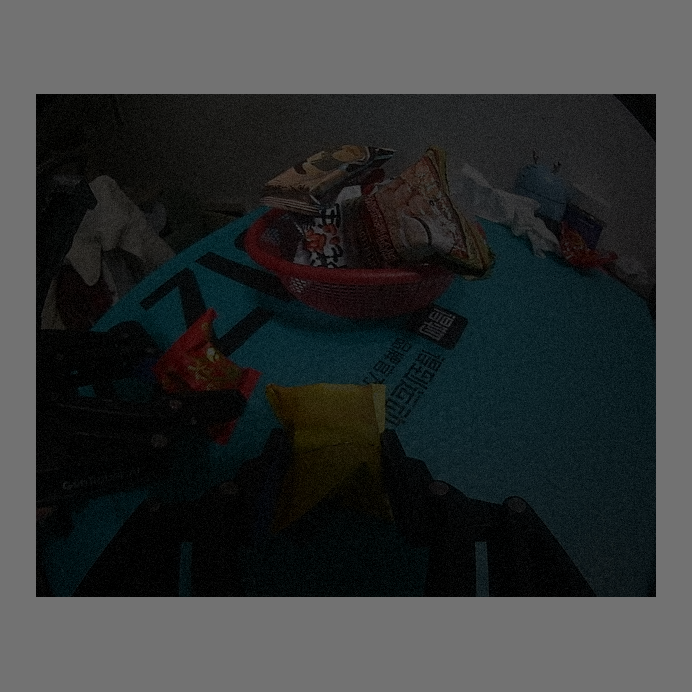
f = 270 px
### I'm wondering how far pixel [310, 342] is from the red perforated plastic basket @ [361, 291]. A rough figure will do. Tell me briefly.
Roughly 0.06m in a straight line.

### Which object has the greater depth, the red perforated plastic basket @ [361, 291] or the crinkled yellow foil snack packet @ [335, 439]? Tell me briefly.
The red perforated plastic basket.

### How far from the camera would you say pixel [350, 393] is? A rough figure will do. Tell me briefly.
Roughly 0.11m from the viewpoint.

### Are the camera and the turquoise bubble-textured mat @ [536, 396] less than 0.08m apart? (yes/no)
No.

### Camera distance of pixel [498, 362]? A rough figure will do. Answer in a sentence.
Its depth is about 0.16m.

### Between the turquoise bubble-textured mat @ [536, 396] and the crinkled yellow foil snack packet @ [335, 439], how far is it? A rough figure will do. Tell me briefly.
roughly 0.13m

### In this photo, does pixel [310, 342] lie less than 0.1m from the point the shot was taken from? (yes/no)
No.

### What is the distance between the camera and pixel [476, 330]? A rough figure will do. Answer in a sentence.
I'd estimate 0.18m.

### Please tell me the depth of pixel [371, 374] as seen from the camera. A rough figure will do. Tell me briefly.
Depth: 0.16m.

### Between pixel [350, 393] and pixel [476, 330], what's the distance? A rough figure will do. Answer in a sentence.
It's about 0.12m.

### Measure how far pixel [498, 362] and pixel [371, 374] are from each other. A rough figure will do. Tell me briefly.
Best guess: 0.09m.

